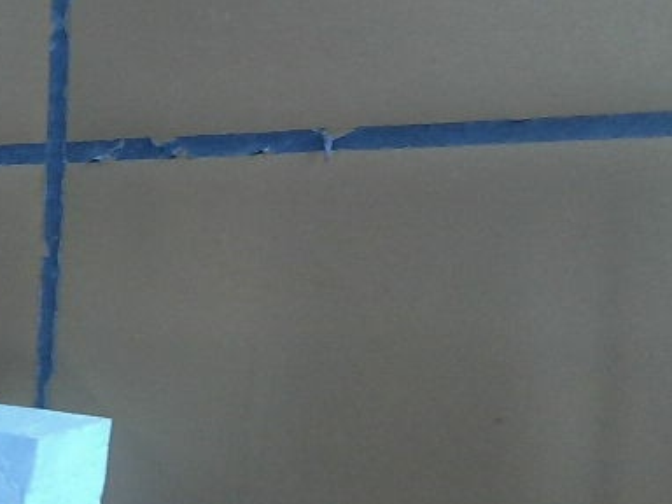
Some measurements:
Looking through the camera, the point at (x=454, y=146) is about 0.33 m away.
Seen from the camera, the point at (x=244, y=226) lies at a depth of 0.35 m.
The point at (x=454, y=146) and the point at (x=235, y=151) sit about 0.09 m from each other.
